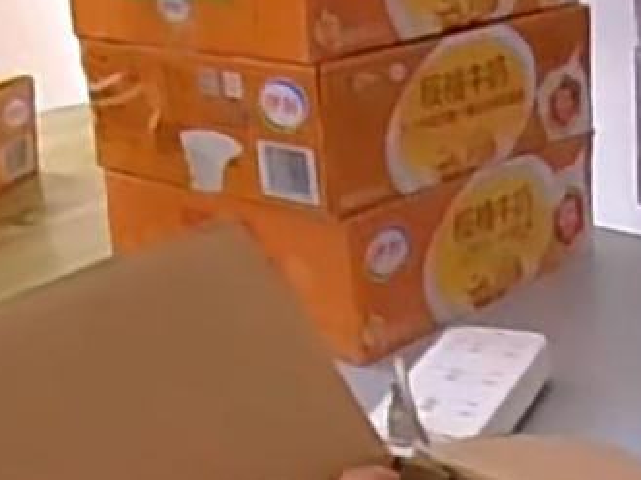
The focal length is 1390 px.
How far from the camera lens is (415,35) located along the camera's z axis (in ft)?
3.212

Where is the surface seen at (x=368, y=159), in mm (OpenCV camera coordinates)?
(33, -55, 957)

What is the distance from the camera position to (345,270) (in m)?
0.965

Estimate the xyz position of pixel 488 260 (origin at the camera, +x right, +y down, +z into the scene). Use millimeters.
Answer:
(131, 16, 1079)

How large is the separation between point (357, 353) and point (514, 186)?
205 mm

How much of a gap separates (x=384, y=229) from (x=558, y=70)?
0.733ft

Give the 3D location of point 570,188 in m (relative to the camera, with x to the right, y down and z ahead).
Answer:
(0.206, -0.042, 1.137)

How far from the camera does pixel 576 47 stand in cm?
109.9

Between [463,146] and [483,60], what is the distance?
6.6 cm

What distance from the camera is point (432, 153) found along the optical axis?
1.003 m

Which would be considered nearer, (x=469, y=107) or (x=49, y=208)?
(x=469, y=107)

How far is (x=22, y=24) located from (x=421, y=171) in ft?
4.272

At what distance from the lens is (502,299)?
3.633 ft

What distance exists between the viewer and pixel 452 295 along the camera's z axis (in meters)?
1.052

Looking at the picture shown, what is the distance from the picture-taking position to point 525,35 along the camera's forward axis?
1.062 m

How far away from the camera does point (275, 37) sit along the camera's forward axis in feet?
3.032

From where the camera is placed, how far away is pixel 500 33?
1042mm

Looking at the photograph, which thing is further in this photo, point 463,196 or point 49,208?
point 49,208

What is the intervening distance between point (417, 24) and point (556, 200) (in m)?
0.226

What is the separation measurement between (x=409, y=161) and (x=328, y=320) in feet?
0.413
